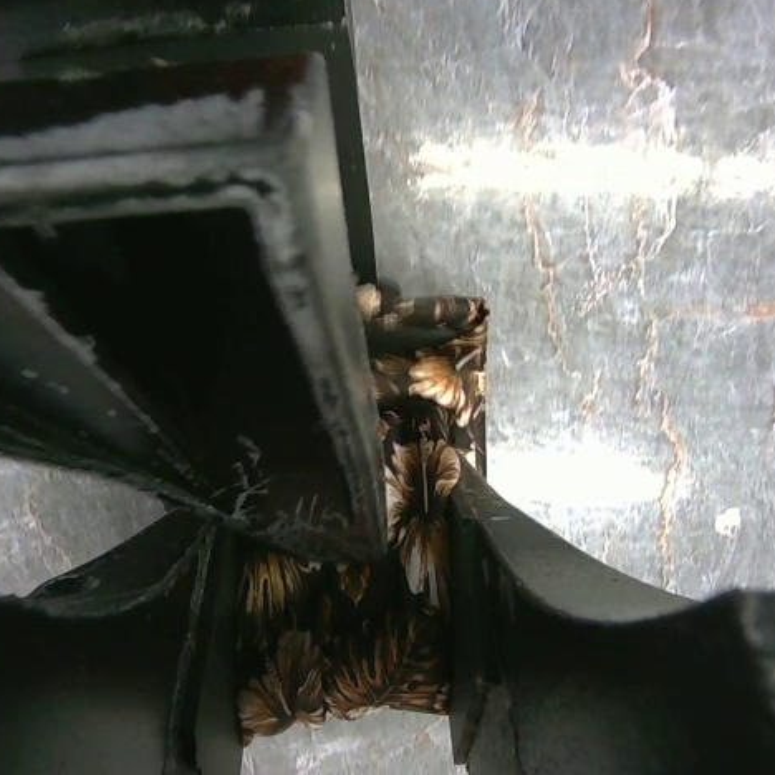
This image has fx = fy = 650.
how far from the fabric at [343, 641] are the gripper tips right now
Estimated at 4.3 cm.
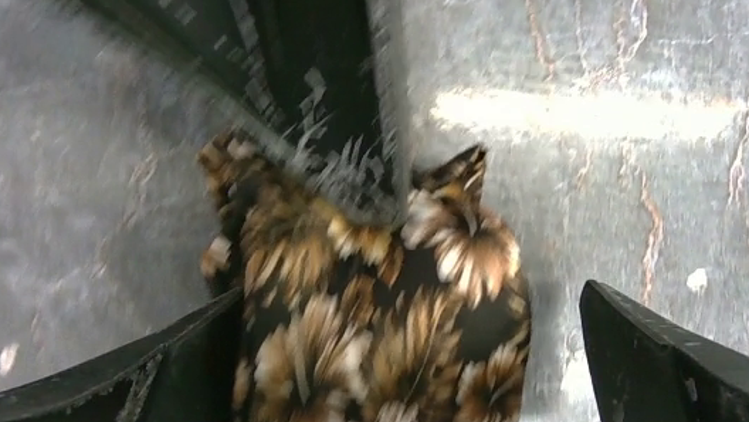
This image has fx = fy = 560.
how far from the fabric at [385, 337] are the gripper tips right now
Estimated at 3.5 cm.
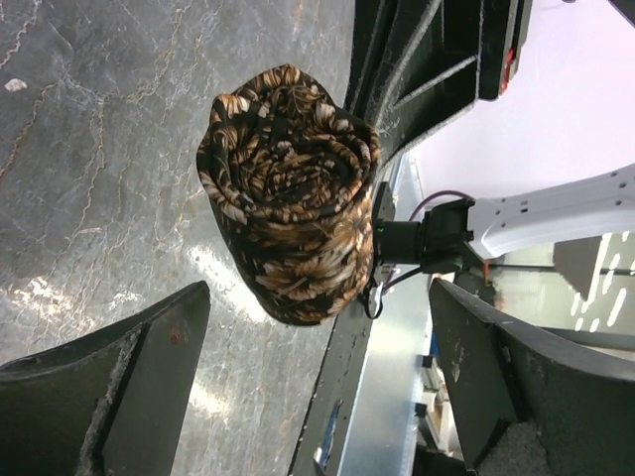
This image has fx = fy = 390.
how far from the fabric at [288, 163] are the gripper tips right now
Estimated at 4.8 cm.
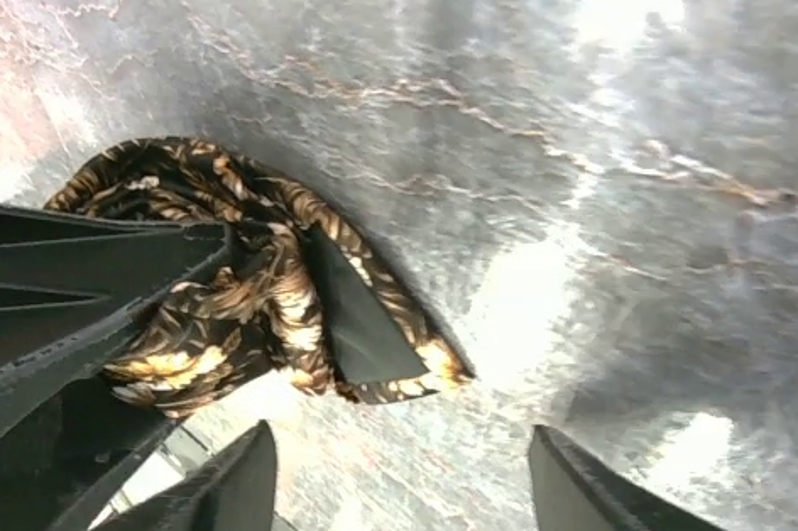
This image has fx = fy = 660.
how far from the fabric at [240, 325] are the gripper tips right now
Estimated at 5.6 cm.
